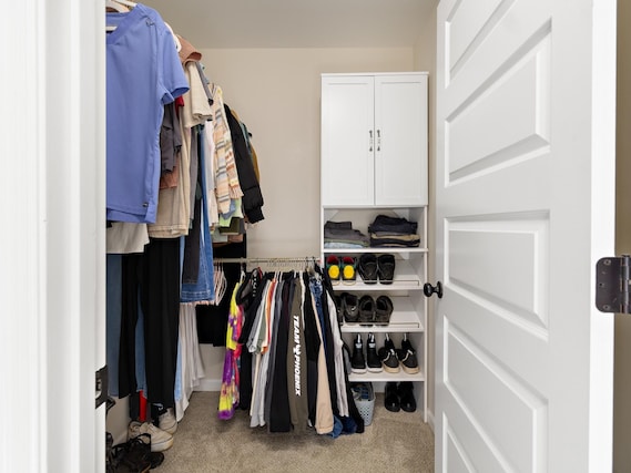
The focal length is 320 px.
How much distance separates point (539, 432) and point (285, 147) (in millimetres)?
2175

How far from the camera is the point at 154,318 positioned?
1232mm

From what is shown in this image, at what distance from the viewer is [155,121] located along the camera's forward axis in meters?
0.96

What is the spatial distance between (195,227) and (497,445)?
1.21 m

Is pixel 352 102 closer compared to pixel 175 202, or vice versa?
pixel 175 202

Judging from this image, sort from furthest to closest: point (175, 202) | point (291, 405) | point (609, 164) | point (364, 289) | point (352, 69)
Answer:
point (352, 69), point (364, 289), point (291, 405), point (175, 202), point (609, 164)

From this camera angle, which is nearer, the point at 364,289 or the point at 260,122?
the point at 364,289

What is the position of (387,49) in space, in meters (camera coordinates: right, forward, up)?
(0.53, 2.36, 1.39)

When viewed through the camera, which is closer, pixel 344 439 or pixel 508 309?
pixel 508 309

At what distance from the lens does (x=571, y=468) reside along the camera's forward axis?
55 cm

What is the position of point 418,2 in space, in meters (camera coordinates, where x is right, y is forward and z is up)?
(0.61, 1.89, 1.39)

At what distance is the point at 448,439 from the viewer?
1.09 m

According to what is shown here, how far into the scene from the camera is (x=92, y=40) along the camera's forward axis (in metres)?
0.47

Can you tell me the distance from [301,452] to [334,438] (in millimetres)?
206

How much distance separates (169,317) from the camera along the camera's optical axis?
1226 mm

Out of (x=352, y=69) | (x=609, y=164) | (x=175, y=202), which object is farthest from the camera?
(x=352, y=69)

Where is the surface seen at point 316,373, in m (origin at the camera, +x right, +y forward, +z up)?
(0.01, 1.69, -0.73)

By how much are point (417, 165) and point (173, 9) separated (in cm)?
179

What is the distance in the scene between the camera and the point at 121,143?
95cm

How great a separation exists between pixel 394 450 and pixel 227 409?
0.94 meters

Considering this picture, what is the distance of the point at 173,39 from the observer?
3.35 ft

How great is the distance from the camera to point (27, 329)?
39 cm

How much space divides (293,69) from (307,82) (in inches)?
5.7
